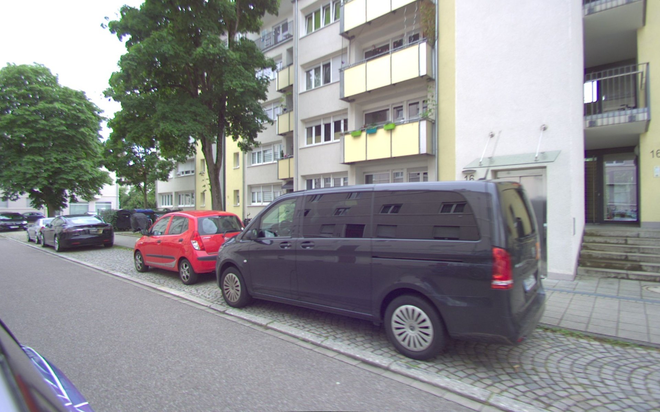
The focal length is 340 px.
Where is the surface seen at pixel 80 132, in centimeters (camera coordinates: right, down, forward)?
(-2562, -737, 3591)

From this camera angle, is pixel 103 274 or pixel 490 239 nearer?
pixel 490 239

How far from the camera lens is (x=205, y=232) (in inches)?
287

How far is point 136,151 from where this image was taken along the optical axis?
27.5 meters

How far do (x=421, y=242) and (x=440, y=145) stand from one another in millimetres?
9962

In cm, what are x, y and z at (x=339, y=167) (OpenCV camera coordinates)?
(65, -169, 1575)

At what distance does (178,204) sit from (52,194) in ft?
59.3

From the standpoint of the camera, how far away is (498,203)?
10.1 ft

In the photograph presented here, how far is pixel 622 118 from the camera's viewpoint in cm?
810

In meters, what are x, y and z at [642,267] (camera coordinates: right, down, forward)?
(6.20, 1.19, 6.69)

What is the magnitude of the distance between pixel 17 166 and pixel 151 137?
29.1 m

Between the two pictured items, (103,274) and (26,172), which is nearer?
(103,274)

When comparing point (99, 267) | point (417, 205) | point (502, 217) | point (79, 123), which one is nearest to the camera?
point (502, 217)

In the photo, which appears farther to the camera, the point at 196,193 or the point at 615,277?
the point at 196,193

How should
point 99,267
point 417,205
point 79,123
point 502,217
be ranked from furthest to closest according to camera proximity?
point 79,123, point 99,267, point 417,205, point 502,217

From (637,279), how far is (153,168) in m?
32.3

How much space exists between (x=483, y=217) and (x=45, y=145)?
4439 centimetres

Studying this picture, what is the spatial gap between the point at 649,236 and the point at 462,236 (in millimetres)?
7284

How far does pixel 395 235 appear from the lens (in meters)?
3.65

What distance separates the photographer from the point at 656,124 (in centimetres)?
883

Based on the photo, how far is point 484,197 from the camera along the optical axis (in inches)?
128

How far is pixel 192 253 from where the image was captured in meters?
7.08

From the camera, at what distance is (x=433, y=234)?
3485 millimetres
